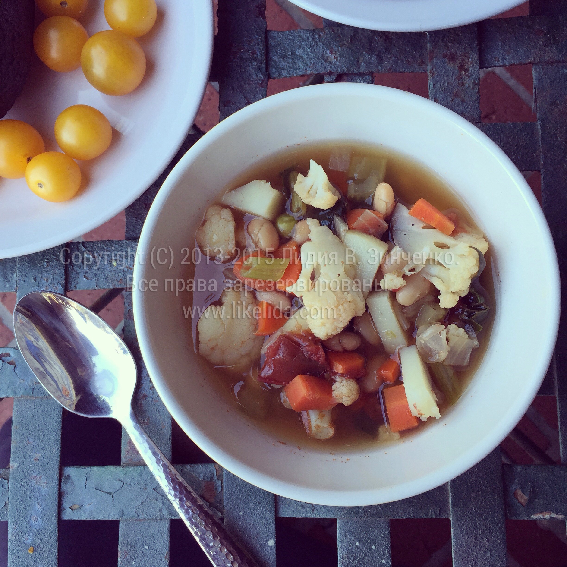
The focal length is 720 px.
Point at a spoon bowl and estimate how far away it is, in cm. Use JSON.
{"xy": [75, 355], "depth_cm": 28.3}
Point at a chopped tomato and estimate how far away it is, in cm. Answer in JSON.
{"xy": [293, 358], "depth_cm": 25.9}
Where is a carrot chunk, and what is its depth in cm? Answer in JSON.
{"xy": [292, 265], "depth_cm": 26.8}
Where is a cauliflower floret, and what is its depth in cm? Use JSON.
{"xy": [326, 283], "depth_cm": 24.9}
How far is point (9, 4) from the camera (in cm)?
25.9
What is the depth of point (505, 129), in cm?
27.5
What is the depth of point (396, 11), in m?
0.26
